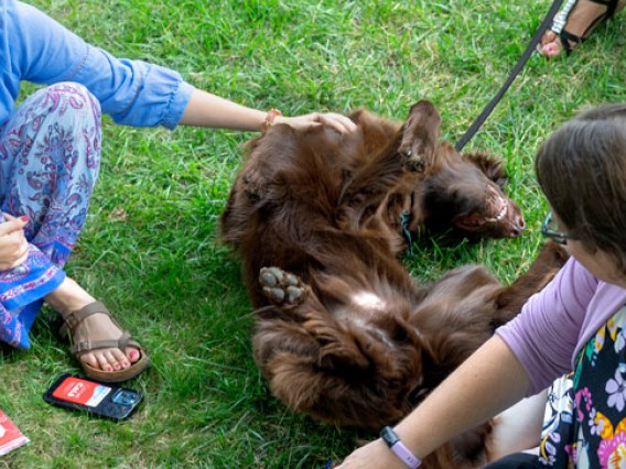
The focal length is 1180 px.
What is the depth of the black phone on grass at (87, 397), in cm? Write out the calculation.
Edges: (48, 387), (137, 407)
True size: about 24.8 cm
Size in the image = sqrt((137 - 48)^2 + (407 - 387)^2) = 91 px
Depth = focal length * true size / size in the image = 1180 * 24.8 / 91 = 321.6 cm
